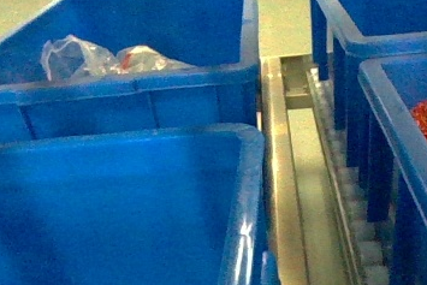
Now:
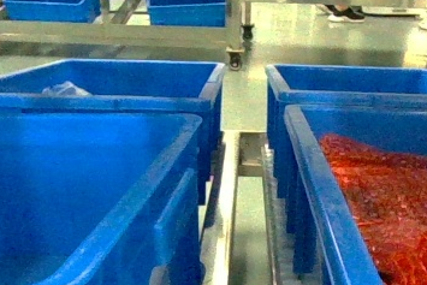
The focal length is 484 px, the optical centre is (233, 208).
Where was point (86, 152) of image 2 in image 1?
[111, 185]
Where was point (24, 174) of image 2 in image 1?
[39, 216]
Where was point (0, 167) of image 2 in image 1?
[7, 210]
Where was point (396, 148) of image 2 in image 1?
out of view
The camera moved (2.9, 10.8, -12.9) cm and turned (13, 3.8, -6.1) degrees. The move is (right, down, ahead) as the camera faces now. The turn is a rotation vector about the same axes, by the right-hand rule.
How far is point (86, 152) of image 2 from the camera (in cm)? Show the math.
Same point in image 1: (111, 185)
Lens distortion: small
With the camera's turn undone = (111, 185) rotated by (-13, -3.8, 6.1) degrees = (72, 281)
Parallax in y = 281 - 152 = 129 px
Pixels from centre = 281 - 208 = 73 px
Depth = (focal length × move down - pixels from centre × move ahead) / parallax = (484 × 10.8 - 73 × (-12.9)) / 129 = (5227.2 - (-941.7)) / 129 = 6168.9 / 129 = 47.8 cm
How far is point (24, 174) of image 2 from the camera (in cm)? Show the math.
Same point in image 1: (39, 216)
Lens distortion: small
With the camera's turn undone = (39, 216) rotated by (-13, -3.8, 6.1) degrees = (-11, 306)
Parallax in y = 306 - 174 = 132 px
Pixels from centre = 306 - 208 = 98 px
Depth = (focal length × move down - pixels from centre × move ahead) / parallax = (484 × 10.8 - 98 × (-12.9)) / 132 = (5227.2 - (-1264.2)) / 132 = 6491.4 / 132 = 49.2 cm
